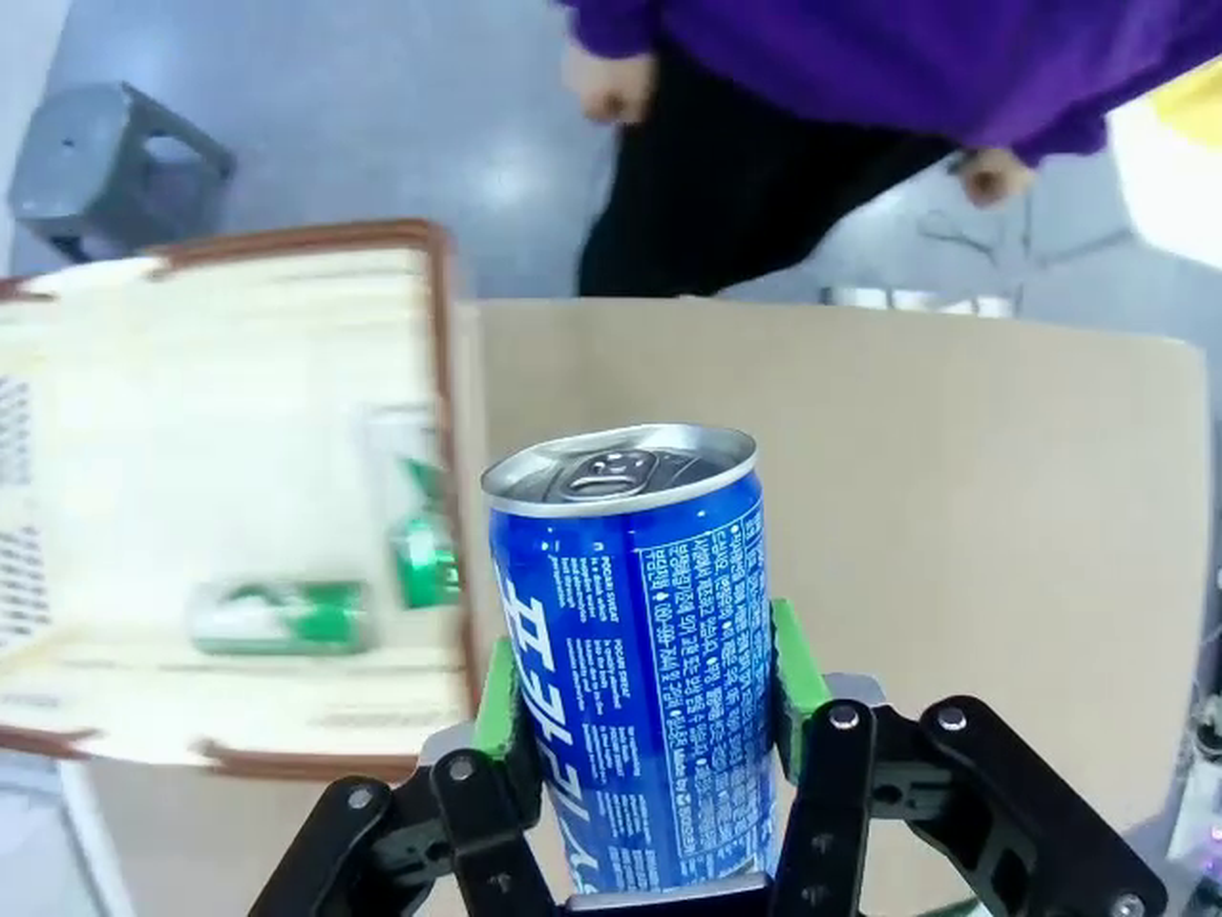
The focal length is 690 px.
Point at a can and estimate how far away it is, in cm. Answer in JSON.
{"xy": [625, 533], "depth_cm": 10.0}
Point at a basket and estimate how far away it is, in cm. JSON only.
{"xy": [188, 390], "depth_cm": 45.1}
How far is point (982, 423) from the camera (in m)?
0.542
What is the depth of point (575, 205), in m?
1.323
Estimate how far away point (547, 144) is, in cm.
131.0
